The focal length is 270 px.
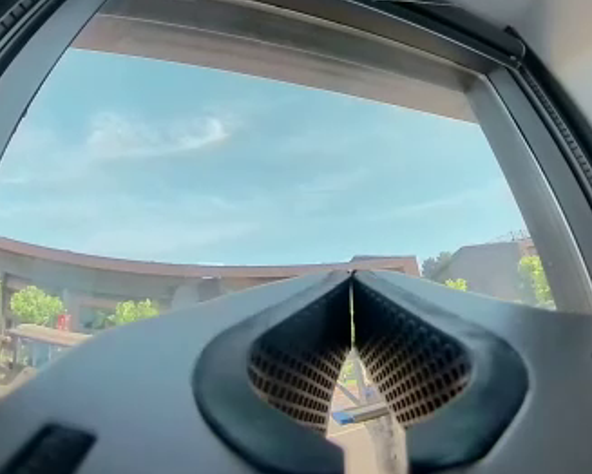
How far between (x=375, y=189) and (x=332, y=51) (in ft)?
0.904

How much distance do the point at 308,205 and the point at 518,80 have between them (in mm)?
518

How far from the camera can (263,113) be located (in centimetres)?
40.9

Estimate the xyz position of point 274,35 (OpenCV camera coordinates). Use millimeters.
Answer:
(-52, -345, 392)

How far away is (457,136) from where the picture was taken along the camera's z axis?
20.25 inches

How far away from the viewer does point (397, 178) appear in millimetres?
463

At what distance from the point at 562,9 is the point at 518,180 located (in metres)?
0.412

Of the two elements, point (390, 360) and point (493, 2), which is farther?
point (493, 2)

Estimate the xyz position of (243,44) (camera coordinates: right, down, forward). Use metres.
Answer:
(-0.104, -0.319, 0.390)

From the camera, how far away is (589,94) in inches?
11.38

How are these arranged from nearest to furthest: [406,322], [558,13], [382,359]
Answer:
[406,322] < [382,359] < [558,13]

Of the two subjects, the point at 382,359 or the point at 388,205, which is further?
the point at 388,205

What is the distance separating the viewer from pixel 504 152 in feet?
1.672

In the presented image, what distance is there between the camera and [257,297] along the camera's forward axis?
0.093 m

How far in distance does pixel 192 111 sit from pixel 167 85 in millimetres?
59

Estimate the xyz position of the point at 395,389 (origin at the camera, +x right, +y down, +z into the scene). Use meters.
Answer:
(0.034, 0.059, 0.098)

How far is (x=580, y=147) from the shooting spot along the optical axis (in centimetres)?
31.0

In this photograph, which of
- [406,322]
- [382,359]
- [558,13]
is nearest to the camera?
[406,322]

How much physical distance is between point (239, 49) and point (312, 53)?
0.444 ft

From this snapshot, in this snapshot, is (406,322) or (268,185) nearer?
(406,322)

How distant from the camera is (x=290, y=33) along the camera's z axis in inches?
15.37

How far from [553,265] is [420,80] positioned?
507mm

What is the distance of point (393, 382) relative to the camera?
0.323 feet
